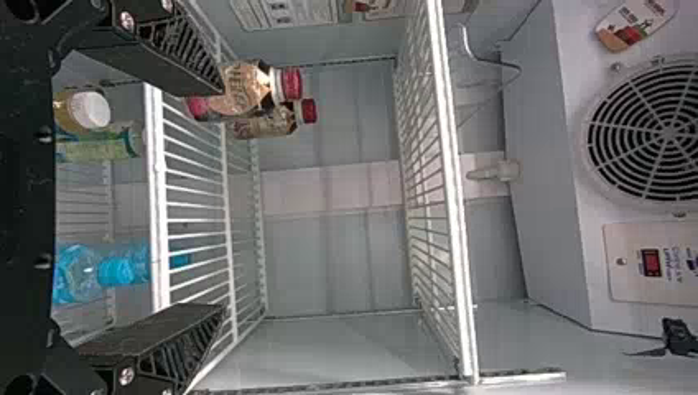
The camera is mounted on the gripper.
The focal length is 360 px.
Point (102, 165) sits 66 centimetres from the camera.
Looking through the camera, the round fan grille @ (659, 132) is about 41 centimetres away.
Point (153, 180) lies at roughly 34 centimetres from the camera.
Point (114, 135) is at a depth of 50 centimetres.
From the lens, point (208, 316) is about 16 centimetres away.
The distance between the lens and point (463, 165) is 66 centimetres.
Looking through the camera, point (96, 86) is about 65 centimetres away.
